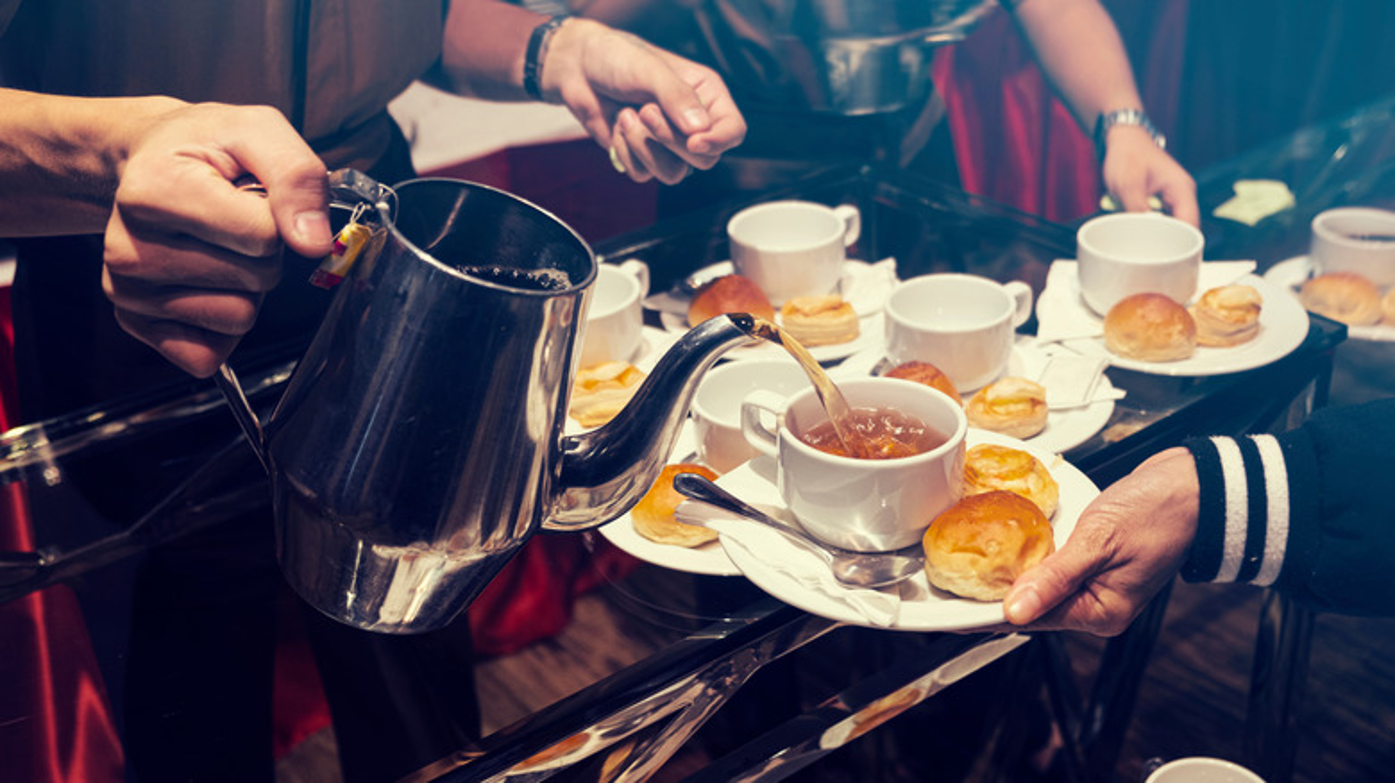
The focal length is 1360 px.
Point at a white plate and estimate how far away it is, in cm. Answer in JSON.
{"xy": [918, 587], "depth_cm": 63.8}
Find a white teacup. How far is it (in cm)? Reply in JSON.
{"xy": [861, 481], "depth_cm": 63.9}
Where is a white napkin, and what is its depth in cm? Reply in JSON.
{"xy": [782, 549], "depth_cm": 65.4}
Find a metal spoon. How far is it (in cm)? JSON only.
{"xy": [830, 555], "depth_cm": 65.3}
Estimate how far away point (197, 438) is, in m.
0.793
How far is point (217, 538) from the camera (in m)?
0.725
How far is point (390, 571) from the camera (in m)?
0.570
